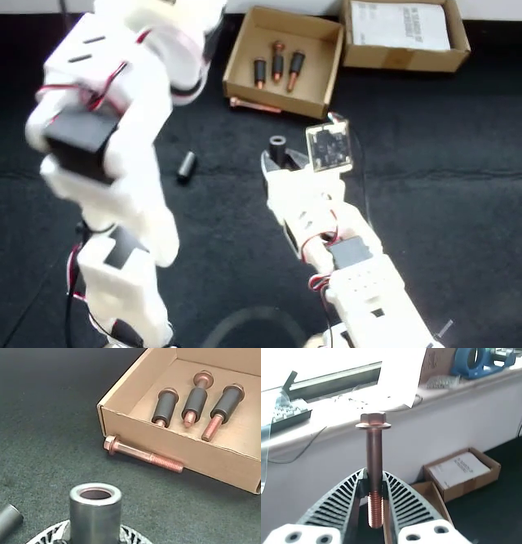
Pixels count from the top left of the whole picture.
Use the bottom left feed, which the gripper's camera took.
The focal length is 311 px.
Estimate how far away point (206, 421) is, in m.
0.313
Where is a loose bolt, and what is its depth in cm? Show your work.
Location: (142, 455)
Endpoints: (104, 442), (180, 472)
Span in the image = sqrt((180 - 104)**2 + (472 - 442)**2) = 82 px
Real span ~ 8.0 cm
Distance from the camera = focal length * real span / span in the image = 311 * 8.0 / 82 = 30.3 cm
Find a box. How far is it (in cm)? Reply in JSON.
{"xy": [183, 457], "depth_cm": 27.9}
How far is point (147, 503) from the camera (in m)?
0.276
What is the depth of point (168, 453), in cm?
28.7
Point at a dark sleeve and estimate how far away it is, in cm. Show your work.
Location: (95, 533)
Endpoints: (70, 535), (119, 535)
Span in the image = 119 - 70 = 49 px
Real span ~ 1.8 cm
Distance from the camera = focal length * real span / span in the image = 311 * 1.8 / 49 = 11.4 cm
